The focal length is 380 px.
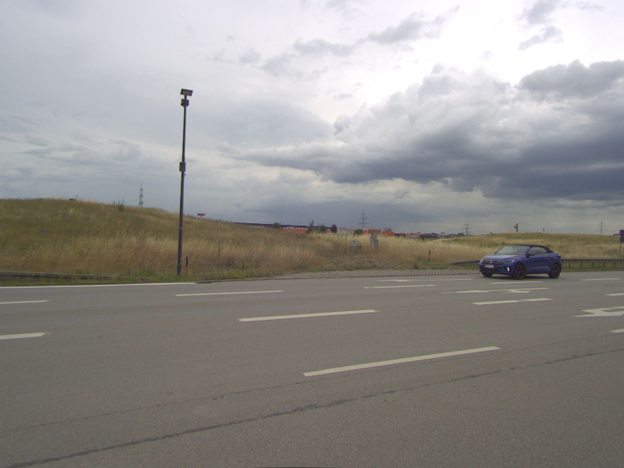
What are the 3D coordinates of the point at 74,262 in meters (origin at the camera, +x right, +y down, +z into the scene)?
(-9.83, 1.13, 15.53)

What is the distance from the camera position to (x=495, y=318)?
755 centimetres

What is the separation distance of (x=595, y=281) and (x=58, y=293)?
1873 centimetres

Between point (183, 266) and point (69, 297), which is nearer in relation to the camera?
point (69, 297)

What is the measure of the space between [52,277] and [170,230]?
46.2ft

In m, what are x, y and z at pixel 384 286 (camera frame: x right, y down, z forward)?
(2.34, 1.61, 12.48)

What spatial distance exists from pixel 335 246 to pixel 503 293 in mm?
17019

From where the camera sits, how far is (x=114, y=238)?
18.7 metres

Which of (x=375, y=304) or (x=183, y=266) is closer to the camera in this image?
(x=375, y=304)

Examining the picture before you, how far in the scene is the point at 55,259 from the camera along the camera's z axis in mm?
16327

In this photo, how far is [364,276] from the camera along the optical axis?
50.9ft

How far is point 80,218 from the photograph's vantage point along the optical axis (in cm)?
2710

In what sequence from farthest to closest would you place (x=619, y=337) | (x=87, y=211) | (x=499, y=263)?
(x=87, y=211) > (x=499, y=263) > (x=619, y=337)

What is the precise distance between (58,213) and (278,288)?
79.2 ft

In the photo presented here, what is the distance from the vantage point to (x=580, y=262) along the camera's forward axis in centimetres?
2700

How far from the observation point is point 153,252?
18393mm

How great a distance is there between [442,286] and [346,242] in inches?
755

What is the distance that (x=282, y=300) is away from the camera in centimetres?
909

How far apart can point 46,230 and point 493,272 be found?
934 inches

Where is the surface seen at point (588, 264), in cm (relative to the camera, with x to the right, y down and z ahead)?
(1814, 190, 2585)

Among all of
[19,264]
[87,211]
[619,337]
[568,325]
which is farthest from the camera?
[87,211]

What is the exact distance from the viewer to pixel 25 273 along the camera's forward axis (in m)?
12.1

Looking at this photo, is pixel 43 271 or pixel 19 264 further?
pixel 19 264
